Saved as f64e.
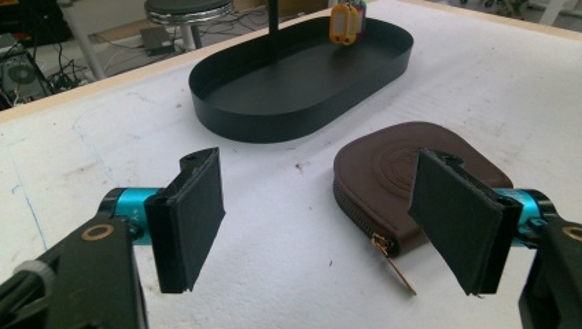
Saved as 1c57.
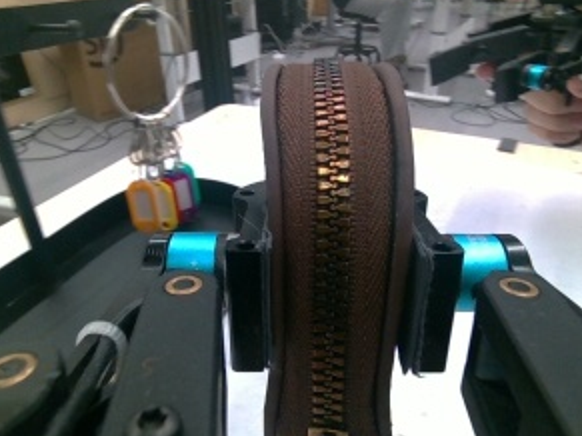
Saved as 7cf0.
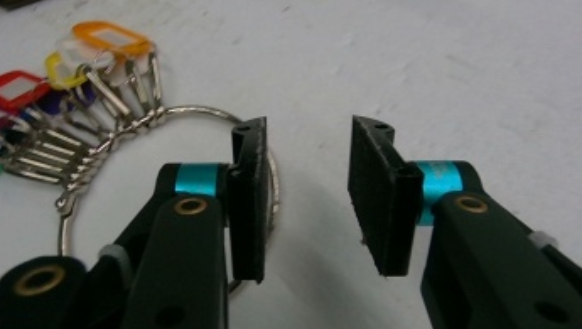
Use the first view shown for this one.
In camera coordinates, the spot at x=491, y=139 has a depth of 0.268 m.
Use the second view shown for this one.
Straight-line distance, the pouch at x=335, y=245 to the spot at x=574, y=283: 0.322 m.
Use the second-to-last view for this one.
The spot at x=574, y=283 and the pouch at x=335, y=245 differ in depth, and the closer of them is the pouch at x=335, y=245.
